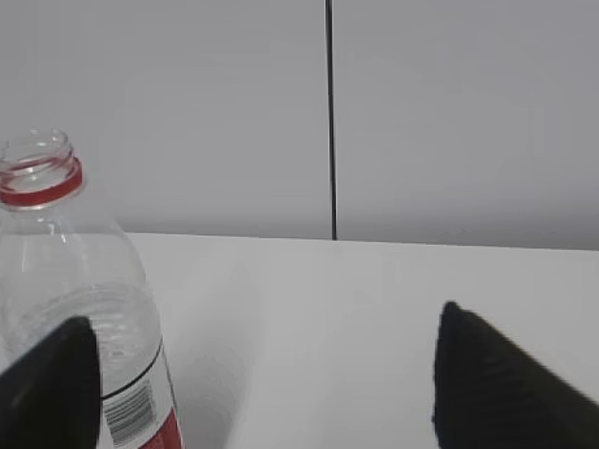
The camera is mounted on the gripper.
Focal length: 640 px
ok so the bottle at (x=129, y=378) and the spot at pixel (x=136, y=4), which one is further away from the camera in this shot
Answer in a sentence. From the camera's viewpoint, the farther of the bottle at (x=129, y=378) and the spot at pixel (x=136, y=4) is the spot at pixel (x=136, y=4).
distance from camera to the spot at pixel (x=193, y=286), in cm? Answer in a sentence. From the lens, the spot at pixel (x=193, y=286) is about 52.3 cm away.
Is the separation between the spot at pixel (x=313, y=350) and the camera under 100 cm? Yes
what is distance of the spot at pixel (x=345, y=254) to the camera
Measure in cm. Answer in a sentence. The distance from the camera to the spot at pixel (x=345, y=254) is 54.9 cm.
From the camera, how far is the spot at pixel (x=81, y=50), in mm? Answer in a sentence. The camera sees the spot at pixel (x=81, y=50) at a depth of 524 mm.
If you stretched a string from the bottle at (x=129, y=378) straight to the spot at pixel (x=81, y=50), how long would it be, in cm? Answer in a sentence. The bottle at (x=129, y=378) and the spot at pixel (x=81, y=50) sit about 35.2 cm from each other.
